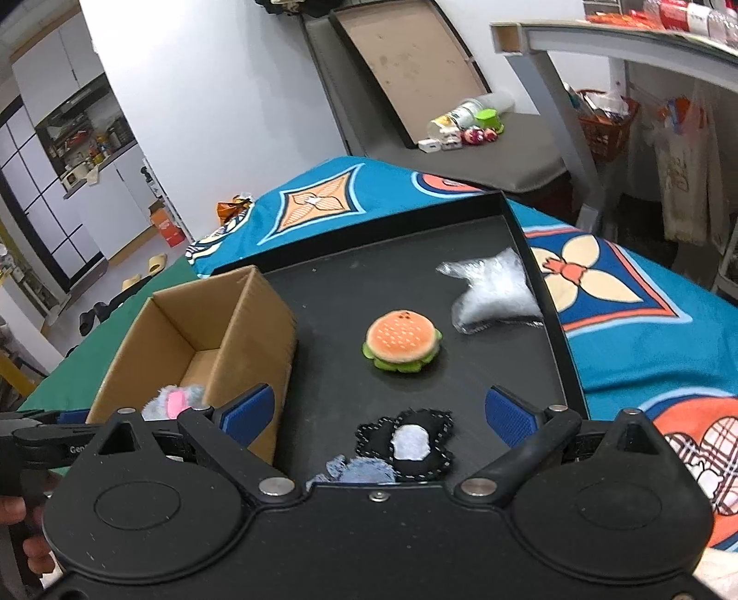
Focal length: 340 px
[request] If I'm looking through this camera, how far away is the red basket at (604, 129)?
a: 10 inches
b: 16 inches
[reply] b
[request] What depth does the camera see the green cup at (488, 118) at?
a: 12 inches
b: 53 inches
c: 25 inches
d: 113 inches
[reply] c
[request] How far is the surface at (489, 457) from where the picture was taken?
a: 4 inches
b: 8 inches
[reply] b
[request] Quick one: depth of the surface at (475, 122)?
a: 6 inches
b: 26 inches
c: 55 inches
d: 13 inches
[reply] b
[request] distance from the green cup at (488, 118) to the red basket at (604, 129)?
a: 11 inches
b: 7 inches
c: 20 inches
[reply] a
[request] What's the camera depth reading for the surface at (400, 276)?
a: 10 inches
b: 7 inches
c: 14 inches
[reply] c
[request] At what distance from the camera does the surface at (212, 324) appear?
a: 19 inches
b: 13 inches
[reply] b
